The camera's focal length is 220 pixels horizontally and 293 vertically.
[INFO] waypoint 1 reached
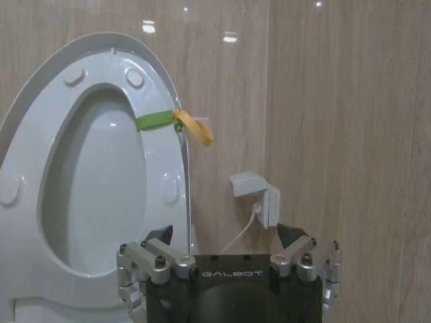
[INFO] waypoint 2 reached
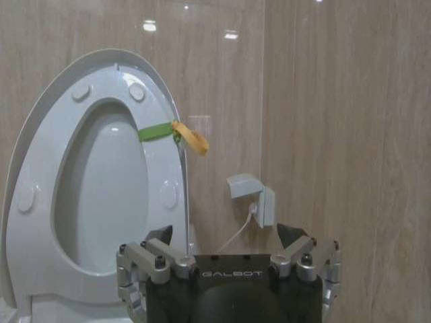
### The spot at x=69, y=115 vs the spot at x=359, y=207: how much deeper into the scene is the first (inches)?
5.0

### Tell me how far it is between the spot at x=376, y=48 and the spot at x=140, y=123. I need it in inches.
18.6

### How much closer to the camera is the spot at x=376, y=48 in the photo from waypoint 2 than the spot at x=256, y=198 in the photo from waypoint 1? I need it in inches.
16.8

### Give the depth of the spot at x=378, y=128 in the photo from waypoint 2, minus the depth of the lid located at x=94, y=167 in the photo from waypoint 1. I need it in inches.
-5.7

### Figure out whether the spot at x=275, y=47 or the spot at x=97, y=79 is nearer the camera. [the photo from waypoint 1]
spot at x=97, y=79

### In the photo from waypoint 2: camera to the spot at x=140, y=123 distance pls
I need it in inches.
20.1

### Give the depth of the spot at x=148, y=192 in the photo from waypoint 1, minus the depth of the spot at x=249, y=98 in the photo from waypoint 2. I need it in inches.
-15.8

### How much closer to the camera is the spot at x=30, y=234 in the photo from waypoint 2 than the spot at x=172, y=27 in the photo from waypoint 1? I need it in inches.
13.2

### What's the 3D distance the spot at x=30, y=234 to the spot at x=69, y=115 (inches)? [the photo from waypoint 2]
8.2

